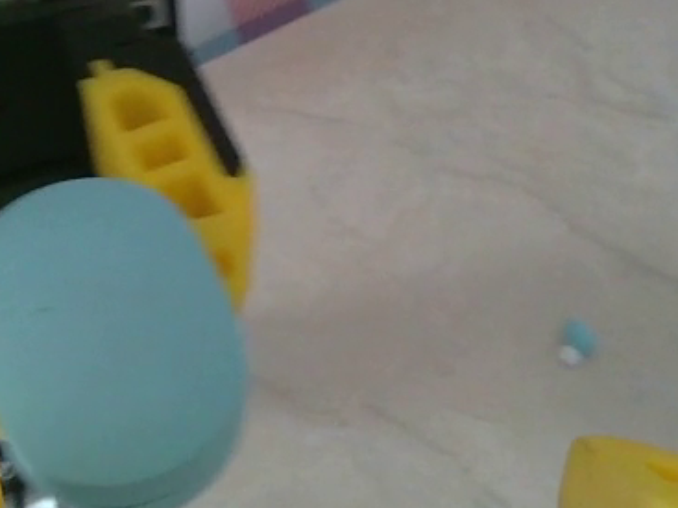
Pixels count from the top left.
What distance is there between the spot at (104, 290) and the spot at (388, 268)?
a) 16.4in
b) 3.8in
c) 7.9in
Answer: a
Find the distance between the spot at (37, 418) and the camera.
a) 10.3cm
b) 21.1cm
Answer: a
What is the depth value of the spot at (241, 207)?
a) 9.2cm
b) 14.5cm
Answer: b
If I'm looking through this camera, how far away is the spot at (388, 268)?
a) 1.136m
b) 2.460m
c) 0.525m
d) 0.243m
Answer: c
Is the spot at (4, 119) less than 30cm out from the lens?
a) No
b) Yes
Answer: b
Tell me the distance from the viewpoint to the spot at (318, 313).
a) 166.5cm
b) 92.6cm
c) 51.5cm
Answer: c
